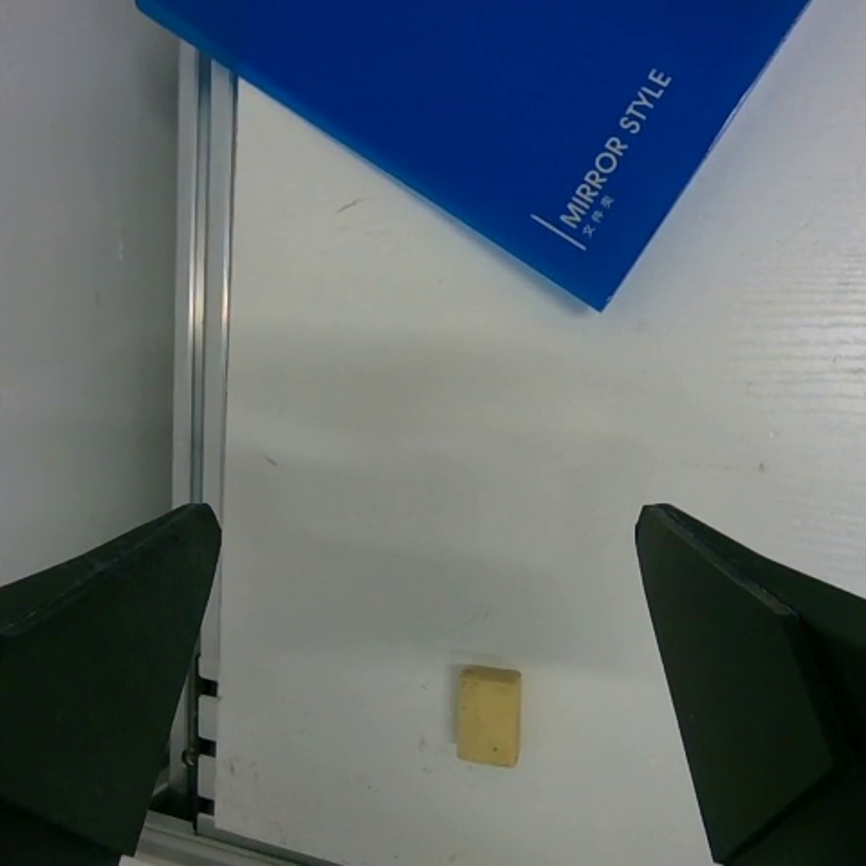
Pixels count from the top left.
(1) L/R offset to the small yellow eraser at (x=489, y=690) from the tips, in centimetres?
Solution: 1.9 to the right
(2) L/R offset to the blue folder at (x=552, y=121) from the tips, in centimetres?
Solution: 3.8 to the right
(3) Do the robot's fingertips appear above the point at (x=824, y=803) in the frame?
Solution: yes
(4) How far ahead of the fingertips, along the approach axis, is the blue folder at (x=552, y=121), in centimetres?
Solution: 14.1
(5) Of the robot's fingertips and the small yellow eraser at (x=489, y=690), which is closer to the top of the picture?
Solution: the robot's fingertips
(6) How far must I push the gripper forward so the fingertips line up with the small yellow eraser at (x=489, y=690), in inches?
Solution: 0.4
